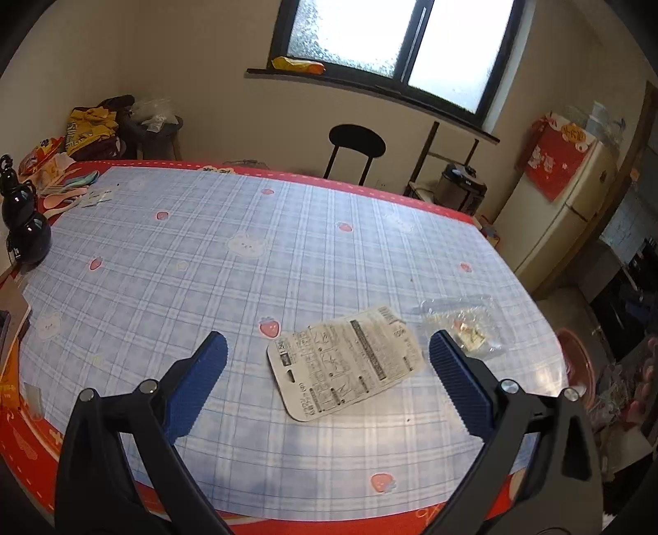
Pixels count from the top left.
Q: Need depth of the tablecloth near <247, 288> from the camera.
A: 33.0 centimeters.
Q: Can you tell me whether the point at <385, 130> or the flat printed white card backing near <346, 364> is closer to the camera?
A: The flat printed white card backing near <346, 364>.
Q: Find the depth of the point at <346, 288>.
A: 36.9 centimeters.
Q: Work out whether the point at <230, 58> or the point at <256, 305> is the more distant one.
A: The point at <230, 58>.
Q: which is nearer, the point at <213, 160> or the point at <248, 411>
A: The point at <248, 411>.
Q: For this image, determine the depth of the point at <443, 465>.
A: 20.4 centimeters.
Q: Now find how far the flat printed white card backing near <346, 364> is from the tablecloth near <247, 288>.
A: 16.4 centimeters.
